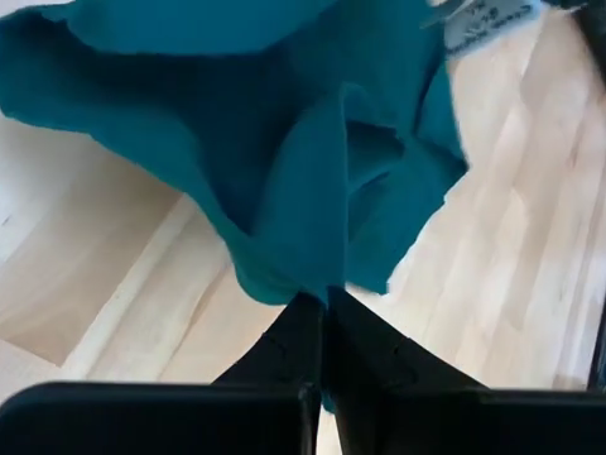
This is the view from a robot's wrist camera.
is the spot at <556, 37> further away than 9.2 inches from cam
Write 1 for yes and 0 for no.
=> 1
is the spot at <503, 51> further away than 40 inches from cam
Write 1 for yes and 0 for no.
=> 0
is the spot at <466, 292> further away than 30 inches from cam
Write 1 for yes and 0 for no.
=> 0
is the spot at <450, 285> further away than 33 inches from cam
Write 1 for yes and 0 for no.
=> 0
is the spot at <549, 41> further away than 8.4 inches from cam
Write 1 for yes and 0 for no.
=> 1
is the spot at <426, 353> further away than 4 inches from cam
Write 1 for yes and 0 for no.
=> 0
